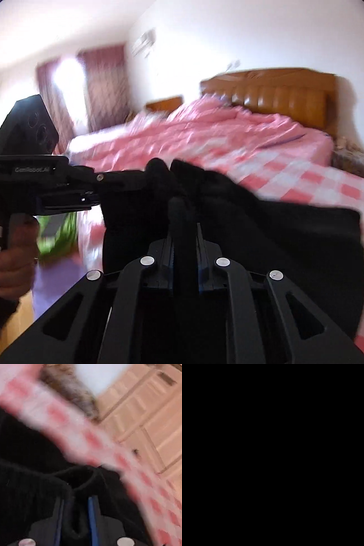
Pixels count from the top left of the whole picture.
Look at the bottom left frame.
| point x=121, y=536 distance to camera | 0.09 metres |
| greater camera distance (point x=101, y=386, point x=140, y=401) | point x=101, y=386 |
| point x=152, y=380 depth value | 1.40 metres |
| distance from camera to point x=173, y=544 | 0.50 metres |
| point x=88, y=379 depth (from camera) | 1.84 metres |
